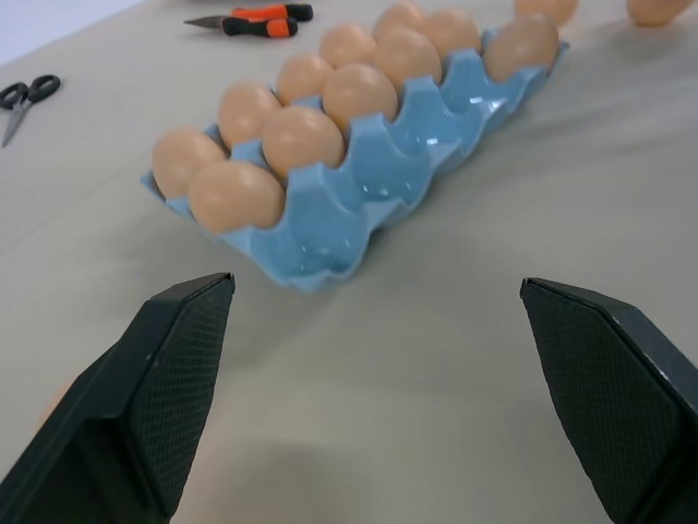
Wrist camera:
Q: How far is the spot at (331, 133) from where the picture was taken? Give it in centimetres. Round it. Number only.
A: 21
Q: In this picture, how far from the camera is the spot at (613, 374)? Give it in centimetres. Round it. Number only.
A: 7
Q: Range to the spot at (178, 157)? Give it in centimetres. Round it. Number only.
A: 22
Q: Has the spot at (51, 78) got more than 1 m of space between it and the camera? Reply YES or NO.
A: NO.
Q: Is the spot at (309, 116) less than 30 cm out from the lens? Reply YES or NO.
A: YES.
